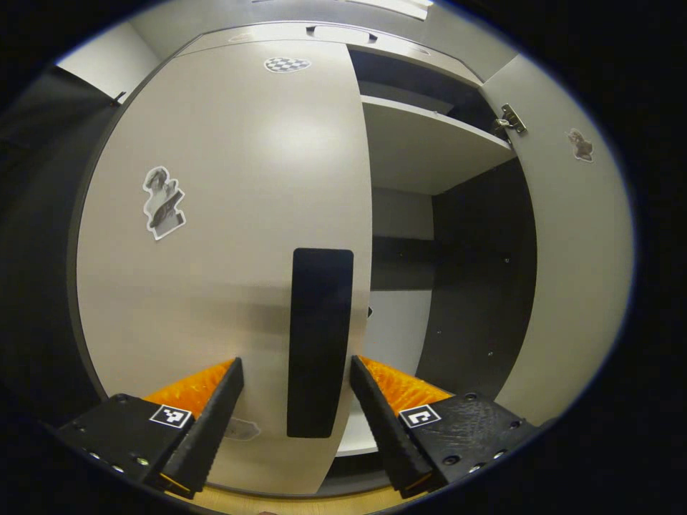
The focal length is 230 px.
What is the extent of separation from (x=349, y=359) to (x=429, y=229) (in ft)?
1.318

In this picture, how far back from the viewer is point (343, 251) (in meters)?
0.113

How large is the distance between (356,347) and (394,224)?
1.156ft

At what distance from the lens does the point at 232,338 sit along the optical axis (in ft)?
0.405

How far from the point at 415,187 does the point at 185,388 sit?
1.530 ft

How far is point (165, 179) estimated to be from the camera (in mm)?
116

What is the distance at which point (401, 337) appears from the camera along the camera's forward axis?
45.9 cm

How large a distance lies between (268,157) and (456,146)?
0.817 feet

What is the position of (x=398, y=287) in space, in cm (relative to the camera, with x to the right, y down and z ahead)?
(11.3, 6.9, 45.3)

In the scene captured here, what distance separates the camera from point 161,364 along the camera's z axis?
0.357ft

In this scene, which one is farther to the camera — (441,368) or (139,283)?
(441,368)

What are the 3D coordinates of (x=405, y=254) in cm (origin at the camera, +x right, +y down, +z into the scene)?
(12.7, -0.6, 45.4)

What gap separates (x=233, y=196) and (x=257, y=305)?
0.260 feet

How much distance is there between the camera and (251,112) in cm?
13.1

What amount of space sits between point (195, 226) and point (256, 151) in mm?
70

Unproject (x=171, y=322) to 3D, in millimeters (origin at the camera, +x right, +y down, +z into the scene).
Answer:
(-112, 50, 114)

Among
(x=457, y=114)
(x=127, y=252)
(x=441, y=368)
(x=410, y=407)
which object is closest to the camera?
(x=410, y=407)

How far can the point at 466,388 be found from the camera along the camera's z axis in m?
0.300

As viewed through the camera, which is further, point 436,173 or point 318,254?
point 436,173

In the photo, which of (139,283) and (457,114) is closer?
(139,283)

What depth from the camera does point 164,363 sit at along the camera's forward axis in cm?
11.0

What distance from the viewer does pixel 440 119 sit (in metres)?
0.194

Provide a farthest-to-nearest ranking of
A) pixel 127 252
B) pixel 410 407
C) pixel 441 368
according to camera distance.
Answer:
1. pixel 441 368
2. pixel 127 252
3. pixel 410 407
